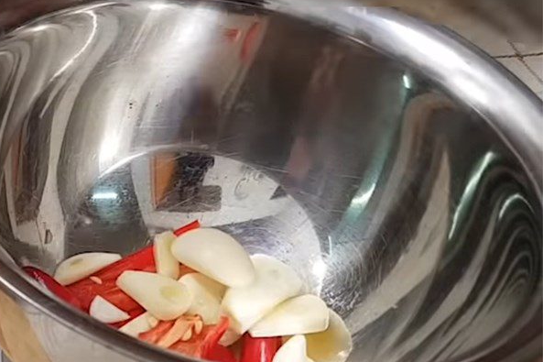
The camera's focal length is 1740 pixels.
How far does the camera sit from the red chili slice at pixel (138, 258)?
Answer: Approximately 57.2 cm.
camera to the sliced garlic clove at pixel (215, 257) distance pls
Answer: Approximately 55.9 cm.
What depth does the camera see the surface at (129, 236) at?
Answer: Approximately 59.7 cm.
How far into the scene is the surface at (443, 329), counting from the camera?
Answer: Approximately 54.1 cm.
If I'm looking through this camera, how far away is the surface at (244, 93)?
Answer: Approximately 61.0 cm.
